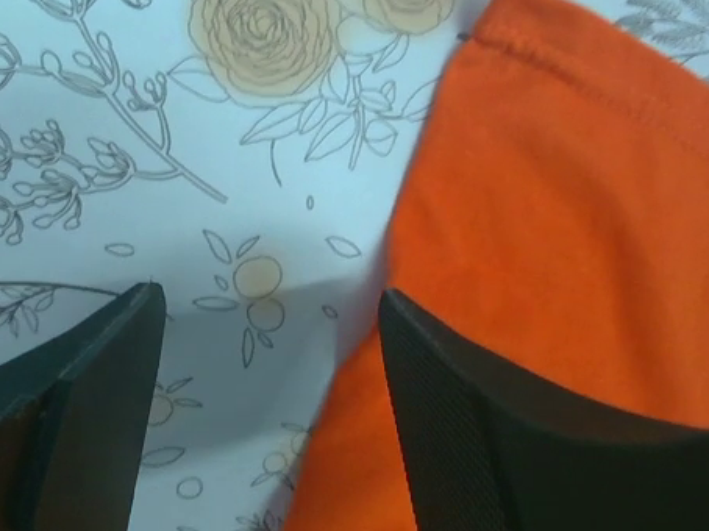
fingertips to the cloth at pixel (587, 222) under 4 cm?
1) No
2) Yes
-> 1) No
